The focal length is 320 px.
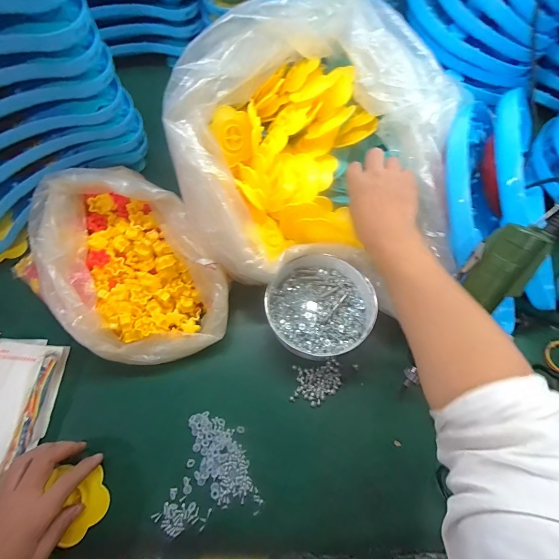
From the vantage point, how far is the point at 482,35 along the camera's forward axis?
1.775 feet

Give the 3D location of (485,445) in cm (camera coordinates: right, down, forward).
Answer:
(15.3, 12.4, 24.7)

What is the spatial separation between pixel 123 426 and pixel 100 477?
0.06m

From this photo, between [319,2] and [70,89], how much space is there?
0.36 metres

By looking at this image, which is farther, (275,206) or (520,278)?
(275,206)

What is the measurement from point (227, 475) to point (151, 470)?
9.2 centimetres

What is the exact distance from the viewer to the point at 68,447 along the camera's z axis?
0.35 meters

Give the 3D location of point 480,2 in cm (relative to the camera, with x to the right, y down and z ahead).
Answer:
(32.2, -44.6, 52.5)

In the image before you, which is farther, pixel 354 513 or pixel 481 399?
pixel 354 513

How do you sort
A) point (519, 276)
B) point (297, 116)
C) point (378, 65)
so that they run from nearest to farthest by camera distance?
point (519, 276), point (378, 65), point (297, 116)

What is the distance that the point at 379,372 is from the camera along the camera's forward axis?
436 millimetres

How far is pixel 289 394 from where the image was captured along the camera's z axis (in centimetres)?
42.7

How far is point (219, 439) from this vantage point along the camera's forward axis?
1.313ft

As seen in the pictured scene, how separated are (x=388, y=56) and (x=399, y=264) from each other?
0.907 feet

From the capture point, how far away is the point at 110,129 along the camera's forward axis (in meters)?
0.48

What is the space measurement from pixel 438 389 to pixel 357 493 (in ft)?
0.62

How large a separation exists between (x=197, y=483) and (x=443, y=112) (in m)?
0.54

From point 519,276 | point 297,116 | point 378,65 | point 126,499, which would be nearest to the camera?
point 519,276

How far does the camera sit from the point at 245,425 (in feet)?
1.35

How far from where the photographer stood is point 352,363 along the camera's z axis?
0.44 metres

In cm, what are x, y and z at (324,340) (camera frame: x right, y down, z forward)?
(6.0, 8.3, 44.3)

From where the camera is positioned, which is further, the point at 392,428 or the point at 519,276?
the point at 392,428

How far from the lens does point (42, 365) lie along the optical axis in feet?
1.38
